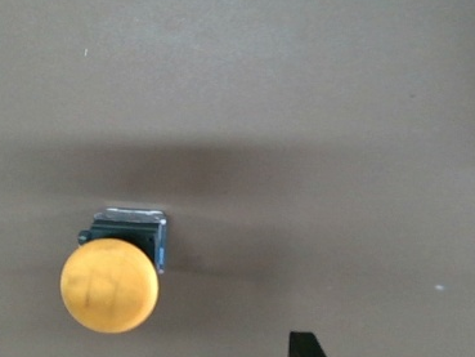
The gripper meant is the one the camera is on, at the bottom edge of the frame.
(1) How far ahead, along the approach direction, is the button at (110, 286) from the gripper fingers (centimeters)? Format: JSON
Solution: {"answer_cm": 3.6}
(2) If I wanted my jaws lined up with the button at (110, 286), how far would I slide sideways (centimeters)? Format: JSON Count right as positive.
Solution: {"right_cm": -1.7}
